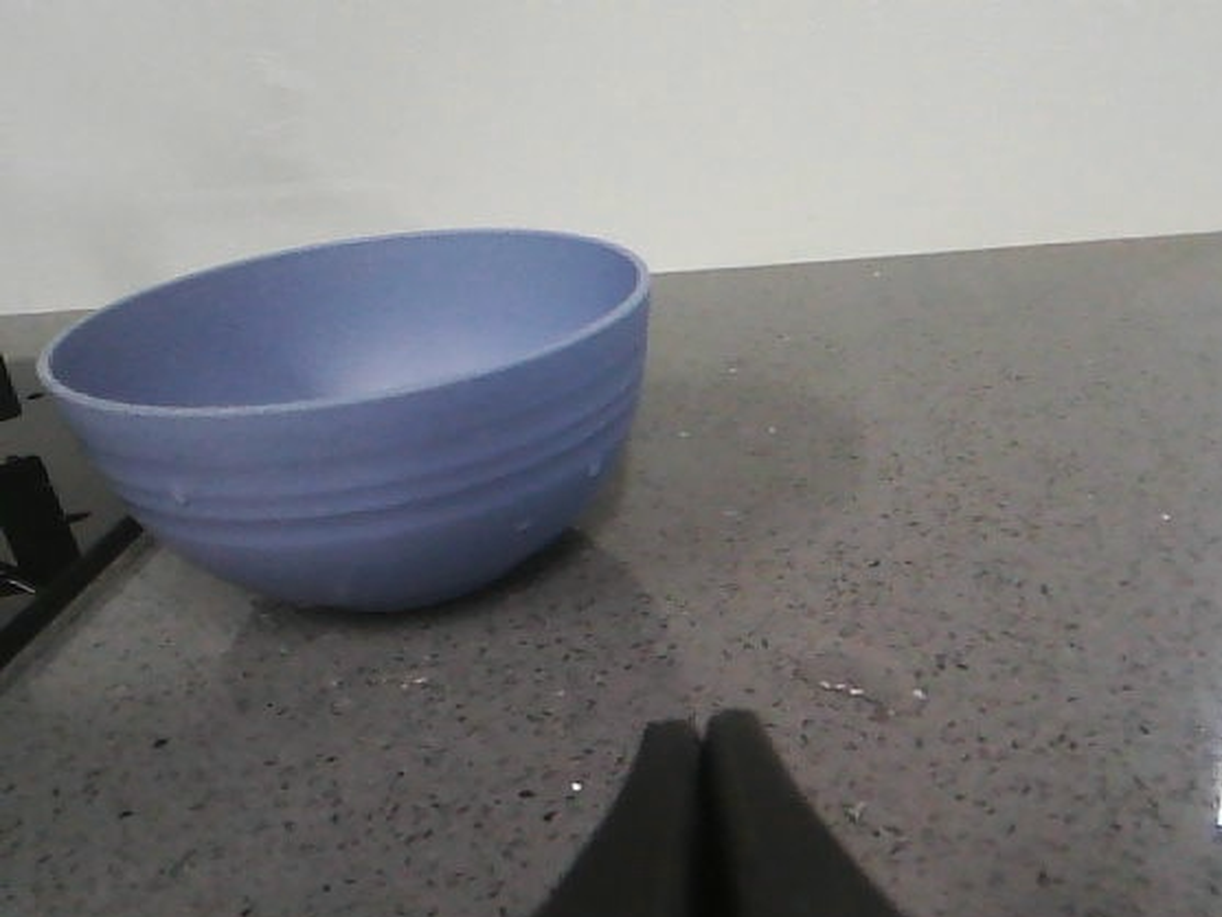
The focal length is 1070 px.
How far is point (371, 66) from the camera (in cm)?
52.1
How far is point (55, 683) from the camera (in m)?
0.268
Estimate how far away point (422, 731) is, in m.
0.238
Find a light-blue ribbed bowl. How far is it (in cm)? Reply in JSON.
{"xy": [365, 417], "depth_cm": 21.5}
